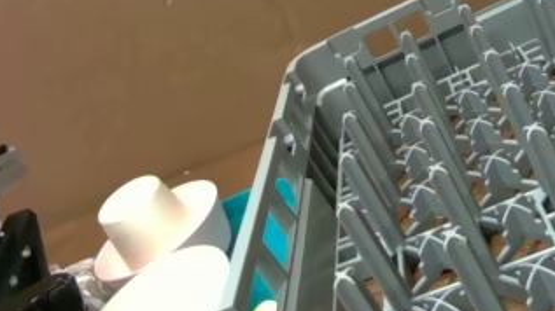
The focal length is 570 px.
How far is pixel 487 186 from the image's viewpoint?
378 mm

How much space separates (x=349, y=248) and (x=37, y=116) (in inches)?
19.74

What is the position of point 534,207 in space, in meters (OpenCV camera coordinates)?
(0.154, 0.031, 0.328)

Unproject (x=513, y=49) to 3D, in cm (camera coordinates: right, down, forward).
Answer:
(21.3, -9.5, 48.2)

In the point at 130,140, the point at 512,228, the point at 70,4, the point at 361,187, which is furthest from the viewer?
the point at 130,140

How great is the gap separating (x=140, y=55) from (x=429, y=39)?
338 millimetres

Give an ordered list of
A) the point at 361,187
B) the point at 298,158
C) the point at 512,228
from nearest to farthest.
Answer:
the point at 512,228 < the point at 361,187 < the point at 298,158

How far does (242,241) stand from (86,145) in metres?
0.51

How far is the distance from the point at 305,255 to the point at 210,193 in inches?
6.47

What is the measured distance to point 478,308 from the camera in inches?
10.04

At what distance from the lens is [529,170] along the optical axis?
37.2 cm

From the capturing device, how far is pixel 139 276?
1.500 ft

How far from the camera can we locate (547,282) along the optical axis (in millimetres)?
277

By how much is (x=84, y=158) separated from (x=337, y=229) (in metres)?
0.46

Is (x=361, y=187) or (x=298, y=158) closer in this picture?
(x=361, y=187)

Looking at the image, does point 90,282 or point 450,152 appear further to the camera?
point 90,282

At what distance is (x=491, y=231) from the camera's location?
35.1 cm

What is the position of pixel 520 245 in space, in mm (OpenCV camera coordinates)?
(145, 54, 327)

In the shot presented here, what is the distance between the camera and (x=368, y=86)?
1.769 feet

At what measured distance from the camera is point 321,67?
1.775 feet

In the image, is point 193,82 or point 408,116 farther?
point 193,82

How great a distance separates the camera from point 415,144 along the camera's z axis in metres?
0.46

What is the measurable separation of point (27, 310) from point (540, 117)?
1.253 feet
